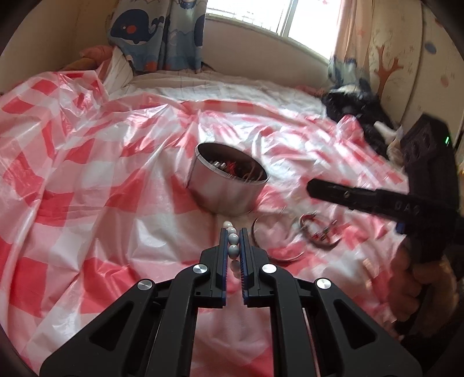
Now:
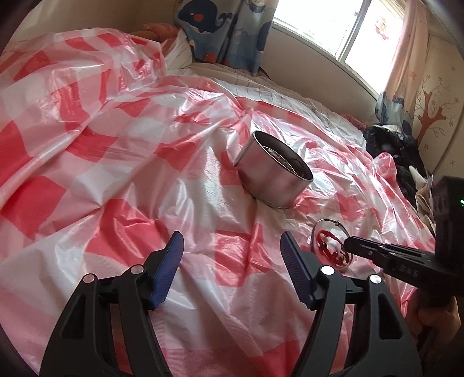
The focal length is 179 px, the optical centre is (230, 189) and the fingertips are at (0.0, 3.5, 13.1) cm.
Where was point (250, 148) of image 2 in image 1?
[195, 167]
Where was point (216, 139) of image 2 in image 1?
[163, 162]
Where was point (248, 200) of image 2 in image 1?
[206, 221]
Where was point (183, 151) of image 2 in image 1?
[131, 191]
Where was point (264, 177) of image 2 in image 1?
[217, 192]
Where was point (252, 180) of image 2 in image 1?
[206, 197]
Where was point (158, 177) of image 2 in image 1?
[116, 225]
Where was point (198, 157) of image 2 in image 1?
[150, 189]
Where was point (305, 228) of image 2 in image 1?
[273, 227]
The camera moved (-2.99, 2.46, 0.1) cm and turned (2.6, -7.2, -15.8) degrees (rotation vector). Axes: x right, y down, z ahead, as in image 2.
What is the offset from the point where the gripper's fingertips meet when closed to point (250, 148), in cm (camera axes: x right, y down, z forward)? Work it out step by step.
Match in image 1: (195, 167)
Lens distortion: small
With the camera's turn undone = (195, 167) rotated by (-2.6, 7.2, 15.8) degrees = (224, 170)
Disparity in x = 224 − 250 = -26 px
Pixels from centre = 224 − 230 = -6 px
Depth = (focal length × move right − pixels from centre × move ahead) ÷ disparity = (179 × (-2.99) − (-6) × 0.1) ÷ (-26) = (-535.21 − (-0.6)) ÷ (-26) = -534.61 ÷ (-26) = 20.6 cm
Right of the camera = (x − centre x) × depth ÷ focal length = (250 − 230) × 20.6 ÷ 179 = 2.3 cm
Down from the camera = (y − centre y) × depth ÷ focal length = (148 − 189) × 20.6 ÷ 179 = -4.7 cm
From the fingertips = (right, down, depth) − fingertips = (2.3, -4.7, 20.6) − (0.0, 3.5, 13.1) = (2.3, -8.2, 7.5) cm
Would the fingertips close on that exact spot? no
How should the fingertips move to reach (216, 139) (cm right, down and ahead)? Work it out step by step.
Match in image 1: (163, 162)
Lens distortion: too large to triangulate
Depth ≈ 23.0 cm
Right of the camera ≈ -2.0 cm
Down from the camera ≈ -6.6 cm
From the fingertips = (right, down, depth) − fingertips = (-2.0, -6.6, 23.0) − (0.0, 3.5, 13.1) = (-2.0, -10.1, 9.9) cm
Would the fingertips close on that exact spot? no
